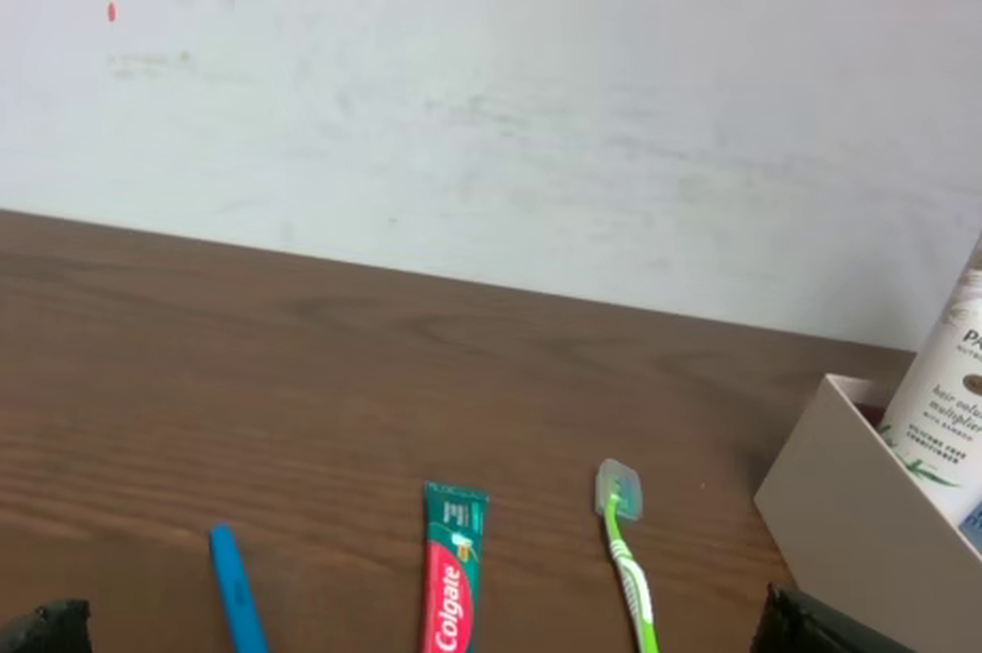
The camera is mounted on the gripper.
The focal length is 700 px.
If this photo were flipped upside down, would the toothbrush handle at (641,609) appear below the red-and-teal toothpaste tube at (455,504)? No
If y counts upward from the bottom of the image, does max(y of the toothbrush handle at (641,609), y of the red-and-teal toothpaste tube at (455,504)) equal the y of the toothbrush handle at (641,609)? No
Which way, left or right in the image, would the red-and-teal toothpaste tube at (455,504) be shoved if the toothbrush handle at (641,609) were pushed straight into it? Left
Suppose a gust pushed the red-and-teal toothpaste tube at (455,504) leftward in the camera's view. Would that bring it nearer to the toothbrush handle at (641,609) side to side? No
